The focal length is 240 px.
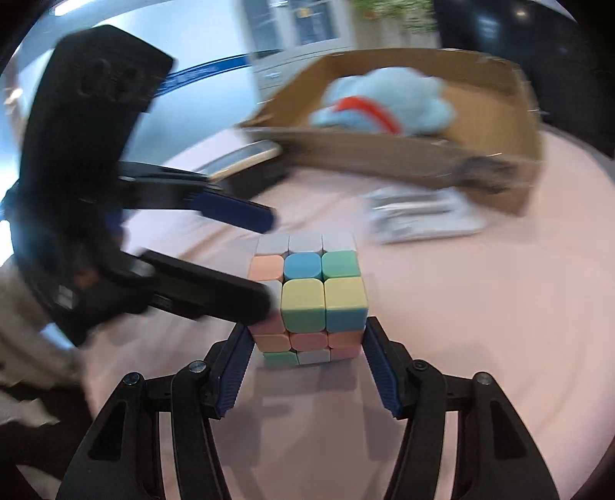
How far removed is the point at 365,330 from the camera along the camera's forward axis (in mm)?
110

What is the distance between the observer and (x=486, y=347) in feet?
0.373

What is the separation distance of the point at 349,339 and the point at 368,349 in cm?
1.2

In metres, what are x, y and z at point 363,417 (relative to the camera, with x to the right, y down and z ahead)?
(0.034, 0.097, 0.108)

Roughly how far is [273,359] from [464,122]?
0.402 m

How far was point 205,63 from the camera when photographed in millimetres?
1016

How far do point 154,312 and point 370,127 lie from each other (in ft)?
1.001

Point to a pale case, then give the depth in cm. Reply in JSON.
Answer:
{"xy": [241, 157], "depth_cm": 27.7}

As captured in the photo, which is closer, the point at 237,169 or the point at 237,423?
the point at 237,423

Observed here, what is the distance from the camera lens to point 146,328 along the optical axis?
0.182 m

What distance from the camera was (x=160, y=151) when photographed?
3.782 ft

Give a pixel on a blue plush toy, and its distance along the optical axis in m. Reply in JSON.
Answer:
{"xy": [384, 100], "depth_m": 0.220}

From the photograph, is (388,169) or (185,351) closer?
(185,351)

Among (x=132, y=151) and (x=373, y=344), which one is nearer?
(x=373, y=344)

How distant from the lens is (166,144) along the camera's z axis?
3.800 ft

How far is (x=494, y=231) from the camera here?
7.06 inches

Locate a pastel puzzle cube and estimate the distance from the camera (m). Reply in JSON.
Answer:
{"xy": [307, 298], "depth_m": 0.101}

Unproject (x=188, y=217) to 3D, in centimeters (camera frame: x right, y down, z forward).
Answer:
(-17.4, -5.1, 31.7)

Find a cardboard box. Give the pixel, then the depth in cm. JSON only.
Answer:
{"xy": [384, 153], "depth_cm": 21.8}

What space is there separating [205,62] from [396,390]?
5.523 feet

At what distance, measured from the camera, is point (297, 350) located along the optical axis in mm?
121
